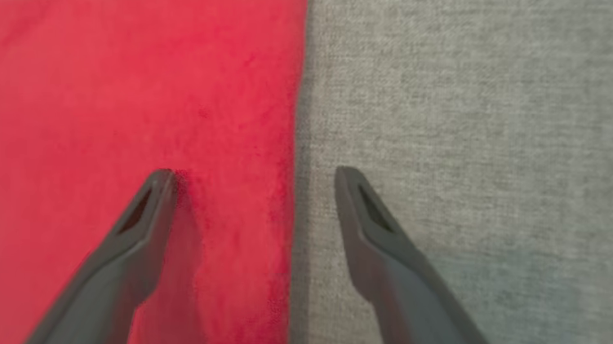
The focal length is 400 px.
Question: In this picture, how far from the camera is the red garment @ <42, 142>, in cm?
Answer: 12.0 cm

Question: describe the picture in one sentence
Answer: Two dark gripper fingers reach in from the bottom, one over a red cloth on the left and the other over the grey woven surface on the right.

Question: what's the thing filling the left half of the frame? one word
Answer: Cloth

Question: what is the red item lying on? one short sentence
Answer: The red cloth is lying on a grey woven surface.

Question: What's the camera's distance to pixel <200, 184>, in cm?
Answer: 11.2 cm

